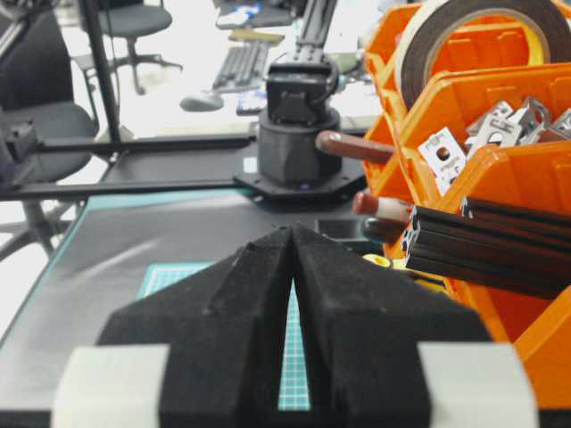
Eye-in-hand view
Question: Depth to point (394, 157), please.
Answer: About 48.7 cm.

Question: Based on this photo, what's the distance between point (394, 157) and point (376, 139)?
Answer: approx 9.3 cm

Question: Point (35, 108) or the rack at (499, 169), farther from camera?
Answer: point (35, 108)

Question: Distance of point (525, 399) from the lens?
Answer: The camera is 6.5 cm from point (525, 399).

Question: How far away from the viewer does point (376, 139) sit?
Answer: Estimated at 57.5 cm.

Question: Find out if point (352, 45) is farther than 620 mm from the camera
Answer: yes

